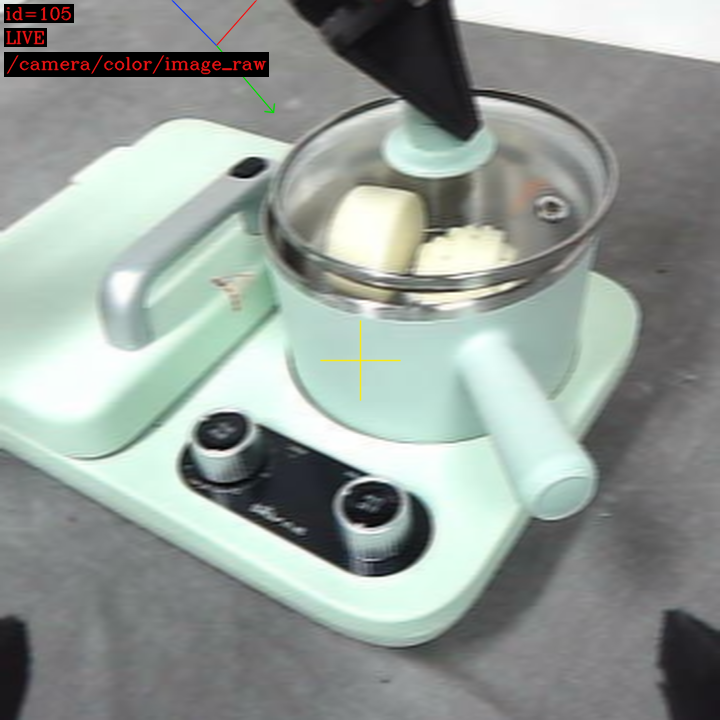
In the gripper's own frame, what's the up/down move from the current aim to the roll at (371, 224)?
0.4 in up.
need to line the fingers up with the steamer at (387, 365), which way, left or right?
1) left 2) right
2)
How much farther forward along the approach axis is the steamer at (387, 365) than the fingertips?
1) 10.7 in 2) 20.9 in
1)
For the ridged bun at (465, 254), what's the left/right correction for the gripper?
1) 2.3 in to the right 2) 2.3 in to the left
1)
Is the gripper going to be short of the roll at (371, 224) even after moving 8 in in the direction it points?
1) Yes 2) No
1)
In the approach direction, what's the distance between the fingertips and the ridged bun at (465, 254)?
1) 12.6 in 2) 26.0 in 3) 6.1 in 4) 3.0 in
1)
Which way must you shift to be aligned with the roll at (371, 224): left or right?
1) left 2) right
2)
